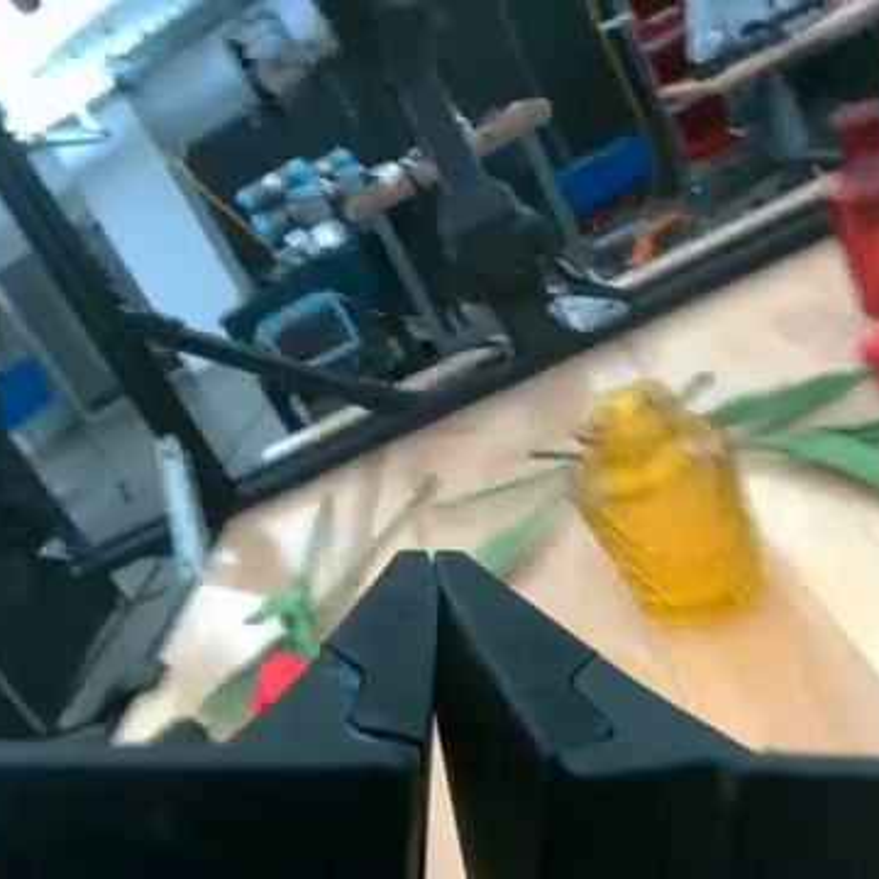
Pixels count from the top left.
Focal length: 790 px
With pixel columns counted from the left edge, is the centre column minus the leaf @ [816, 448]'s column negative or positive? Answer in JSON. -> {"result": "negative"}
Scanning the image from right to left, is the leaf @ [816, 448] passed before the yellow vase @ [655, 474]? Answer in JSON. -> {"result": "yes"}
